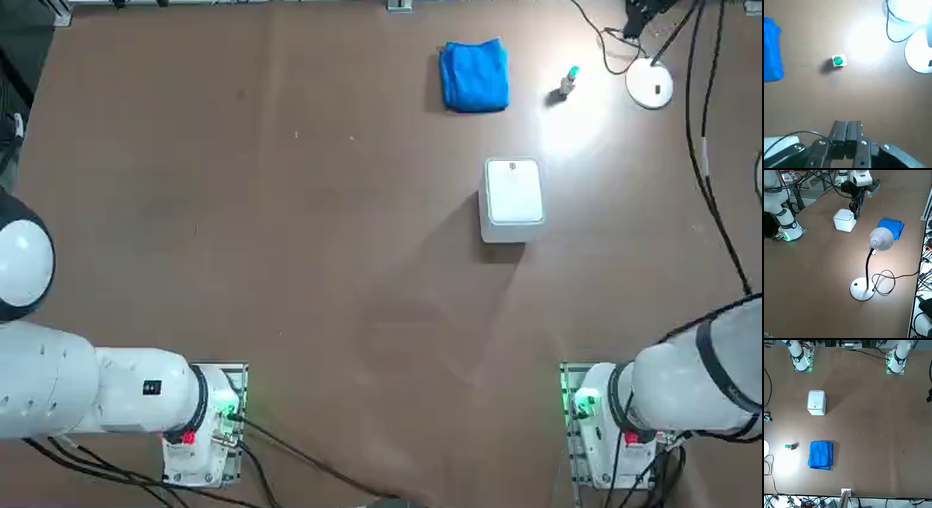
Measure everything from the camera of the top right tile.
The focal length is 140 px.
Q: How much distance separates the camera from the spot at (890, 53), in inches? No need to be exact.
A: About 16 inches.
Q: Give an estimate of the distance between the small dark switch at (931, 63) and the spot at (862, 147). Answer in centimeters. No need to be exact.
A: approx 39 centimeters
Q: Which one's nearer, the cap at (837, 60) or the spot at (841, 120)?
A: The cap at (837, 60) is nearer.
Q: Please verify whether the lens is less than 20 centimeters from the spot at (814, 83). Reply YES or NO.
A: NO.
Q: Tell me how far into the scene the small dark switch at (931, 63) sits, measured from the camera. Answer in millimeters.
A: 389 millimeters.
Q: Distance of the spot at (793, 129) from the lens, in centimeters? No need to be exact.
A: It's roughly 47 centimeters from the lens.
